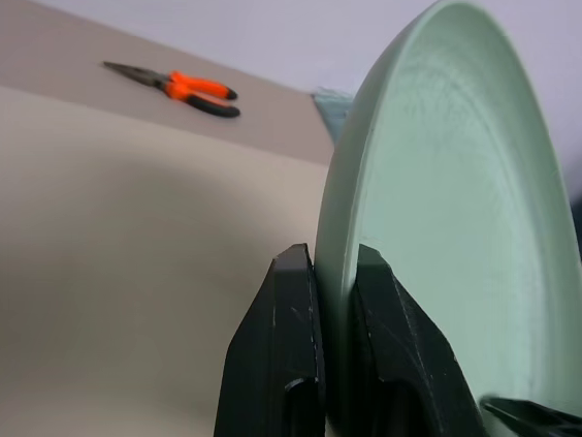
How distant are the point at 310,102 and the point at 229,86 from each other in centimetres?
14.3

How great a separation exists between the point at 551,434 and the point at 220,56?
569mm

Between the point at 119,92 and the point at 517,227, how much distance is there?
40.0 cm

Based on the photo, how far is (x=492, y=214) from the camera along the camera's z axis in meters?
0.196

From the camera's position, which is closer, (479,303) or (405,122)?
(405,122)

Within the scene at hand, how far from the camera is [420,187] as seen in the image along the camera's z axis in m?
0.150

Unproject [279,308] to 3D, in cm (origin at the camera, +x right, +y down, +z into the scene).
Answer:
(-0.2, 1.5, 6.9)

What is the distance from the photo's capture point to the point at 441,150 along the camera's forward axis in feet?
0.533

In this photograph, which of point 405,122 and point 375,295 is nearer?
point 375,295

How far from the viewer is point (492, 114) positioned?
0.190m

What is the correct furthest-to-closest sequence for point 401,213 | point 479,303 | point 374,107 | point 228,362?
point 479,303 > point 401,213 > point 374,107 > point 228,362

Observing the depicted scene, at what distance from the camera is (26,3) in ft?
1.553

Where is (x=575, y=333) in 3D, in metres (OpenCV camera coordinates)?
(0.145, 0.059, 0.207)

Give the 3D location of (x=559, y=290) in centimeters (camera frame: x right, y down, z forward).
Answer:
(14.1, 3.8, 21.4)

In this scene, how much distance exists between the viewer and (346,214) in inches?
3.01

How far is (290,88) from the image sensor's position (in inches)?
25.58

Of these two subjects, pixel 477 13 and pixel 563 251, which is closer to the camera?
pixel 477 13

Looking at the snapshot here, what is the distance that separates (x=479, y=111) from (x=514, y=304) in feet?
0.315

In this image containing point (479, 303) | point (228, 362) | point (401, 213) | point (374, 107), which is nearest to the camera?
point (228, 362)

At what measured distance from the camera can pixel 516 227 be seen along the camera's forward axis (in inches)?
8.22

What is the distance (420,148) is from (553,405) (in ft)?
0.457

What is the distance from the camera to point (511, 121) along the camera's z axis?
197 mm

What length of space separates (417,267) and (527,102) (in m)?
0.113
